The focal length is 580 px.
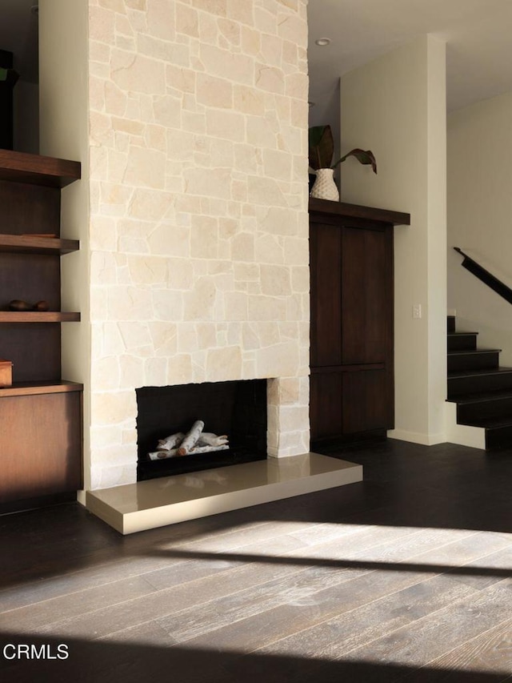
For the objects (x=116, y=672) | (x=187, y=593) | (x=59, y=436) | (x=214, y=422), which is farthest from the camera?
(x=214, y=422)

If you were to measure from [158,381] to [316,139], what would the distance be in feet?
8.99

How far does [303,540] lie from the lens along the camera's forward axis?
2.79 metres

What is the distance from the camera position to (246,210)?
3875 mm

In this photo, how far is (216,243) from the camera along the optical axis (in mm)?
3742

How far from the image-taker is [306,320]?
13.9 feet

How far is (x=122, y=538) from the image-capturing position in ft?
9.28

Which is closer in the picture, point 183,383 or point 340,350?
point 183,383

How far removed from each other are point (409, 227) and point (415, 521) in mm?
2870

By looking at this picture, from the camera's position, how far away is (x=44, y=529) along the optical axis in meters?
2.94

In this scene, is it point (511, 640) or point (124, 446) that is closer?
point (511, 640)

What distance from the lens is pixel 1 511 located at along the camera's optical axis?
10.4 ft

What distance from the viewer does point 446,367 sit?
5090 millimetres

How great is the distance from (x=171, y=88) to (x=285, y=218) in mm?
1126

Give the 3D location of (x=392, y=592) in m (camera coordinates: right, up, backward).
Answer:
(0.53, -0.97, -2.25)

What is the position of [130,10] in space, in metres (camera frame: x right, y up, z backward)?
(-0.73, 1.93, -3.39)

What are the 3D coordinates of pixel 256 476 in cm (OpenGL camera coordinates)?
(0, -83, -358)

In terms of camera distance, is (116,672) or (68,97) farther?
(68,97)

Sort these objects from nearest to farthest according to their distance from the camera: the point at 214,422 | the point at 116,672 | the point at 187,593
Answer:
the point at 116,672
the point at 187,593
the point at 214,422

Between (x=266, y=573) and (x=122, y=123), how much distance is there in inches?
101

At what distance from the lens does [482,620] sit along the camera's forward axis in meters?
2.04

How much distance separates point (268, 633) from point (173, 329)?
6.65ft

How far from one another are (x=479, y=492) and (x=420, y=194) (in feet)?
8.56
